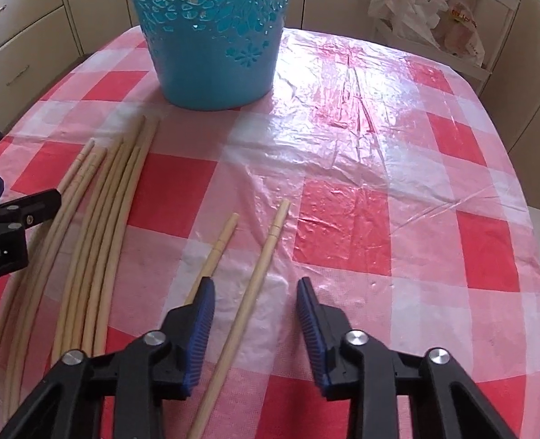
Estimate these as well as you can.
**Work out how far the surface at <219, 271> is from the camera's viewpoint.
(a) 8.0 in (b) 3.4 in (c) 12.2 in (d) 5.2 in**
d

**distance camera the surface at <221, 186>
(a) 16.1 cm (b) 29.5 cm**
a

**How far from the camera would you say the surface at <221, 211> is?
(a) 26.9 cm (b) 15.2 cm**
b

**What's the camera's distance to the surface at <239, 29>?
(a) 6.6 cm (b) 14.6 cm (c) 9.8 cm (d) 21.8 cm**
b

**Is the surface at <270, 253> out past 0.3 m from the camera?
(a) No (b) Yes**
a

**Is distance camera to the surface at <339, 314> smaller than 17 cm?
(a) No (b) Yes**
b

